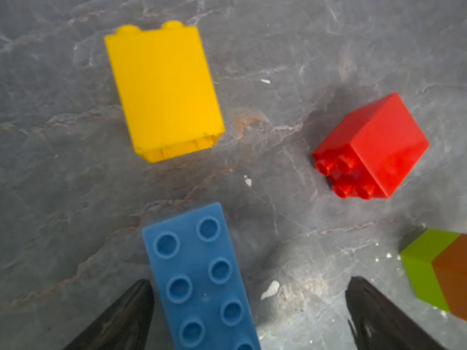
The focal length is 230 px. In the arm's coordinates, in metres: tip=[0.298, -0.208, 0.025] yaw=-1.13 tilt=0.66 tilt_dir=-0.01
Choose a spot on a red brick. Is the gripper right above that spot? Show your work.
Red brick: at (374, 146)
Where the gripper would land: (248, 296)
Offset right in the picture ≈ 0.056 m
Offset up in the picture ≈ 0.060 m
Picture right, in the arm's axes = (cos(yaw), sin(yaw)) = (cos(-1.13), sin(-1.13)) = (0.427, -0.904)
Picture up, in the arm's axes = (-sin(yaw), cos(yaw)) = (0.904, 0.427)
Move = offset right × picture right + offset up × picture up = 0.056 × (0.427, -0.904) + 0.060 × (0.904, 0.427) = (0.078, -0.025) m
New position = tip + move = (0.298, -0.208) + (0.078, -0.025) = (0.376, -0.233) m
Distance to move = √(0.078² + (-0.025)²) = 0.082 m
Lined up (within 0.02 m)? 0.082 ≥ 0.02, so no
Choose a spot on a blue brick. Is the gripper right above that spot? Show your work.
Blue brick: at (203, 286)
Where the gripper would land: (248, 296)
Offset right in the picture ≈ -0.020 m
Offset up in the picture ≈ 0.008 m
Picture right, in the arm's axes = (cos(yaw), sin(yaw)) = (cos(-1.13), sin(-1.13)) = (0.427, -0.904)
Picture up, in the arm's axes = (-sin(yaw), cos(yaw)) = (0.904, 0.427)
Move = offset right × picture right + offset up × picture up = -0.020 × (0.427, -0.904) + 0.008 × (0.904, 0.427) = (-0.001, 0.021) m
New position = tip + move = (0.298, -0.208) + (-0.001, 0.021) = (0.297, -0.187) m
Distance to move = √((-0.001)² + 0.021²) = 0.021 m
Lined up (within 0.02 m)? 0.021 ≥ 0.02, so no
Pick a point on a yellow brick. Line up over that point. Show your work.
Yellow brick: at (165, 90)
Where the gripper would land: (248, 296)
Offset right in the picture ≈ -0.036 m
Offset up in the picture ≈ 0.074 m
Picture right, in the arm's axes = (cos(yaw), sin(yaw)) = (cos(-1.13), sin(-1.13)) = (0.427, -0.904)
Picture up, in the arm's axes = (-sin(yaw), cos(yaw)) = (0.904, 0.427)
Move = offset right × picture right + offset up × picture up = -0.036 × (0.427, -0.904) + 0.074 × (0.904, 0.427) = (0.052, 0.064) m
New position = tip + move = (0.298, -0.208) + (0.052, 0.064) = (0.350, -0.144) m
Distance to move = √(0.052² + 0.064²) = 0.082 m
Lined up to begin with (within 0.02 m)? 0.082 ≥ 0.02, so no
